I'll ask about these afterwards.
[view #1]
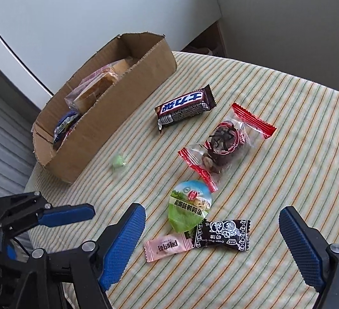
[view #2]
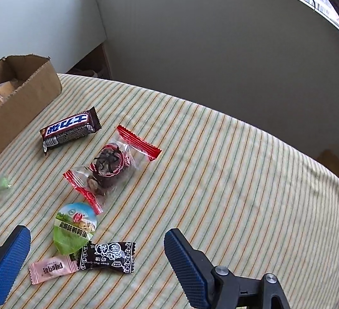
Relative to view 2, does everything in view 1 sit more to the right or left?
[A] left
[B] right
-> [B] right
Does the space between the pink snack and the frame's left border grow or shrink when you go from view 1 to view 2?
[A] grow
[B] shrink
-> [B] shrink
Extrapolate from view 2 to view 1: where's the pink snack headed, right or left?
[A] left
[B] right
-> [B] right
